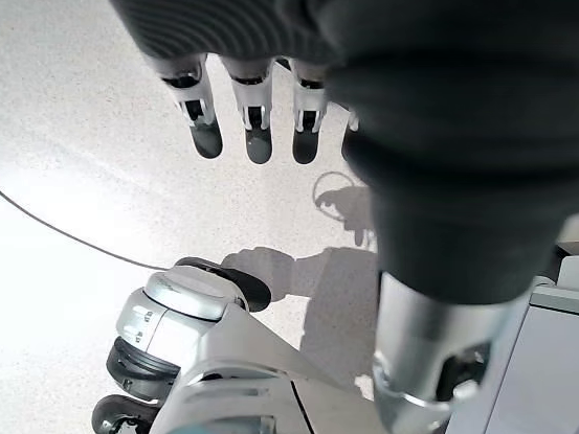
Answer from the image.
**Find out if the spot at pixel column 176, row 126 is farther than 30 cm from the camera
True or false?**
true

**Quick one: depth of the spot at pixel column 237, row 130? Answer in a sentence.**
The distance between the lens and the spot at pixel column 237, row 130 is 67.7 cm.

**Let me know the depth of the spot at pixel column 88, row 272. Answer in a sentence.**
Along the camera's viewing axis, the spot at pixel column 88, row 272 is 55.0 cm out.

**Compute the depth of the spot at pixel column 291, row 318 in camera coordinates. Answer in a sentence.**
Along the camera's viewing axis, the spot at pixel column 291, row 318 is 66.1 cm out.

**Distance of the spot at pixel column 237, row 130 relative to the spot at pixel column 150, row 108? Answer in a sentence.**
The direct distance between the spot at pixel column 150, row 108 and the spot at pixel column 237, row 130 works out to 16.6 cm.

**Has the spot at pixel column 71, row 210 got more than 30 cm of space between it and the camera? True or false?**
true

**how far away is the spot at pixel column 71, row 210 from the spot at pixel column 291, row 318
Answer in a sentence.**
The spot at pixel column 71, row 210 lies at a distance from the spot at pixel column 291, row 318 of about 45.9 cm.

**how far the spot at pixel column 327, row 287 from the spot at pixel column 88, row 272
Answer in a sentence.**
The spot at pixel column 327, row 287 and the spot at pixel column 88, row 272 are 46.1 cm apart.

